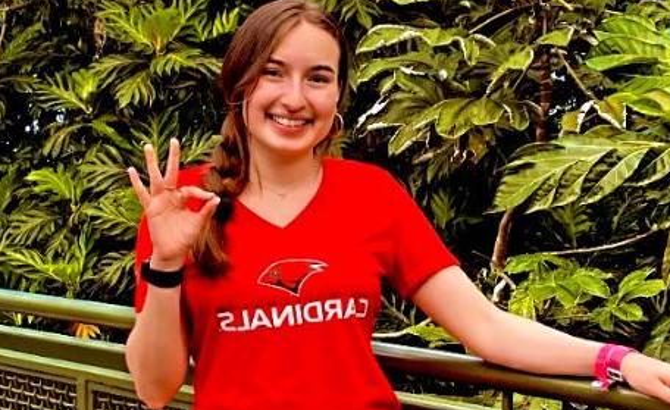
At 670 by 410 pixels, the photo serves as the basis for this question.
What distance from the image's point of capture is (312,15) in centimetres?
185

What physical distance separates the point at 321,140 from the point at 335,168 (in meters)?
0.06

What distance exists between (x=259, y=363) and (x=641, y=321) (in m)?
2.86

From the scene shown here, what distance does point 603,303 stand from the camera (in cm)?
435

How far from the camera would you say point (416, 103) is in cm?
453

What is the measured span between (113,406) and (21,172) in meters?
4.09

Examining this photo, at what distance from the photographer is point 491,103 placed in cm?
437

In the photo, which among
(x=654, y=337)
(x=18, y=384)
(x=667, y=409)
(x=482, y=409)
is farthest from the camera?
(x=654, y=337)

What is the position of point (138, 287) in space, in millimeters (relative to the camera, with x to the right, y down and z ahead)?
(-300, 126, 1815)

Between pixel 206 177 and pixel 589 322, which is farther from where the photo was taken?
pixel 589 322

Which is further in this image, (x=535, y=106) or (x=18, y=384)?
(x=535, y=106)

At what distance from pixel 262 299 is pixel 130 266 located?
376 centimetres

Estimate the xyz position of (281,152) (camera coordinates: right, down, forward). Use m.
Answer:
(-0.08, -0.08, 1.82)

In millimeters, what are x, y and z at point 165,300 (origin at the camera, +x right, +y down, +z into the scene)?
(-246, 138, 1717)

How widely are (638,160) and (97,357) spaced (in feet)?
6.21

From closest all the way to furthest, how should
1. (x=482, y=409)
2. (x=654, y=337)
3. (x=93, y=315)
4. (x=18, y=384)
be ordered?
1. (x=482, y=409)
2. (x=93, y=315)
3. (x=18, y=384)
4. (x=654, y=337)

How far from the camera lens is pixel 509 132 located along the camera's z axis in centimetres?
498

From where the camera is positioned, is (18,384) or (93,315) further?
(18,384)

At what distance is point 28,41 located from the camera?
6609 millimetres

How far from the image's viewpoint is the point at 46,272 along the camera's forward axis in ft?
18.0

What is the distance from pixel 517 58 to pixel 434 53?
577 millimetres

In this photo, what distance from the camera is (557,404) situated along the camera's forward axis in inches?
147

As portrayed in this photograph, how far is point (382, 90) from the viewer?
15.0 ft
